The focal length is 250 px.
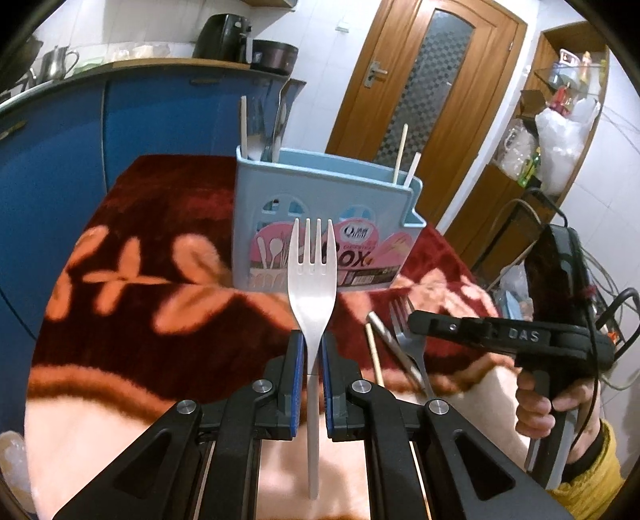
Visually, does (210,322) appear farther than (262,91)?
No

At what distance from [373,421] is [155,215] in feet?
0.98

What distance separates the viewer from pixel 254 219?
6.98 inches

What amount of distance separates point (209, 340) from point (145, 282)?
0.09 meters

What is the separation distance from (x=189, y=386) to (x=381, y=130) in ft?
5.04

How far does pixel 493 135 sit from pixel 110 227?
1.72 m

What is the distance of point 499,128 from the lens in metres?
1.03

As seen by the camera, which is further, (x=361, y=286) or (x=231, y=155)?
(x=231, y=155)

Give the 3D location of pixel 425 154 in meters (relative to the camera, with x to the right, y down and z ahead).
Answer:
(0.644, -0.649, 1.318)

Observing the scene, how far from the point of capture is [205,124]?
707 millimetres

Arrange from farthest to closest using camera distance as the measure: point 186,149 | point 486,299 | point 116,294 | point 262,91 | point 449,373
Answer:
point 262,91
point 186,149
point 486,299
point 449,373
point 116,294

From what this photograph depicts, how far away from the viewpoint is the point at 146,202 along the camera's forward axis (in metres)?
0.26

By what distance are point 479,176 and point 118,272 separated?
157.5 centimetres

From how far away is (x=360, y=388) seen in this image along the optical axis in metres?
0.08

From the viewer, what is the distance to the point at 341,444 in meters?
0.13

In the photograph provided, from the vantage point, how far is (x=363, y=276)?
0.25m

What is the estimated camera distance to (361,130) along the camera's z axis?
1.34m

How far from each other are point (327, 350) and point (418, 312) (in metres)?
0.11

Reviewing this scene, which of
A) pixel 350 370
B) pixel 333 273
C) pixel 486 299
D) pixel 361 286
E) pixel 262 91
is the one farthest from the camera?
pixel 262 91

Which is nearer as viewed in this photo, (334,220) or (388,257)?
(334,220)

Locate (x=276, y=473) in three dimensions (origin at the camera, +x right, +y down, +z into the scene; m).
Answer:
(-0.026, 0.131, 0.109)

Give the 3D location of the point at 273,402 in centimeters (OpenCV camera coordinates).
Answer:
(-1.5, 4.7, 7.2)

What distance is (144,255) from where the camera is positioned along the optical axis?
0.21 metres
